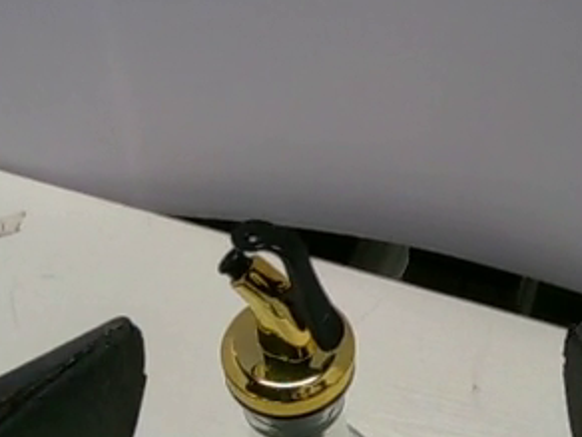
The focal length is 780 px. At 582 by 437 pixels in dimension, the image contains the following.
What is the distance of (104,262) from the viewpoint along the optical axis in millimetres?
597

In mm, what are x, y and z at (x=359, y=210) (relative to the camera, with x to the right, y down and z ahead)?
(53, -6, 589)

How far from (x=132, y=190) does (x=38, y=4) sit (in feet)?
0.529

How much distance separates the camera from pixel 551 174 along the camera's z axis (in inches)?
19.20

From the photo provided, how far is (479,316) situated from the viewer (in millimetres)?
531

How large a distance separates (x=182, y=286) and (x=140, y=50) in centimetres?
16.6

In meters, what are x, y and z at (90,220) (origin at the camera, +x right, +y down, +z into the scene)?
(-0.154, 0.002, 0.630)

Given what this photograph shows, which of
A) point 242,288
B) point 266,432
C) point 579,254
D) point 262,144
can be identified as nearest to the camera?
point 242,288

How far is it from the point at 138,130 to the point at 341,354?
1.453 feet

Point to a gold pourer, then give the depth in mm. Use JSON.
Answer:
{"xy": [286, 366], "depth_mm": 196}

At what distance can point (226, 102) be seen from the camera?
0.561 meters

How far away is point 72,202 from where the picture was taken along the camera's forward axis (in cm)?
64.6

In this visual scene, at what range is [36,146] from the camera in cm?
66.3

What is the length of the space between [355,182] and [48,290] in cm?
23.4

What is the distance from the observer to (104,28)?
0.556 m

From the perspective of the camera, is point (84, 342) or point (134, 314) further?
point (134, 314)

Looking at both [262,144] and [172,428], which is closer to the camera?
[172,428]

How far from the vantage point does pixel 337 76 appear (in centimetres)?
50.7
